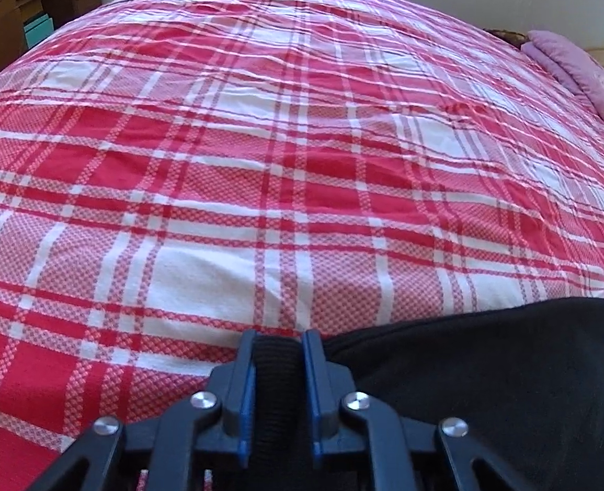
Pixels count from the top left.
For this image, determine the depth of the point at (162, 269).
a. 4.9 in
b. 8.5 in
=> a. 4.9 in
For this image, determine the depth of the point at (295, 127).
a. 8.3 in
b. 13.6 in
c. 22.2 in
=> a. 8.3 in
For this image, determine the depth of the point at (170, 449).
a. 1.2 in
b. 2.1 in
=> b. 2.1 in
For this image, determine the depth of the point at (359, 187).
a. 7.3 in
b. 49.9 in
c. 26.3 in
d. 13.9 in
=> a. 7.3 in
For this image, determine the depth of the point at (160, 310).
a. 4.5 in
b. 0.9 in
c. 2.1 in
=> a. 4.5 in
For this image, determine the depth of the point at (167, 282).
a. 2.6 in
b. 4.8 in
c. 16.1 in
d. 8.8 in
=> b. 4.8 in
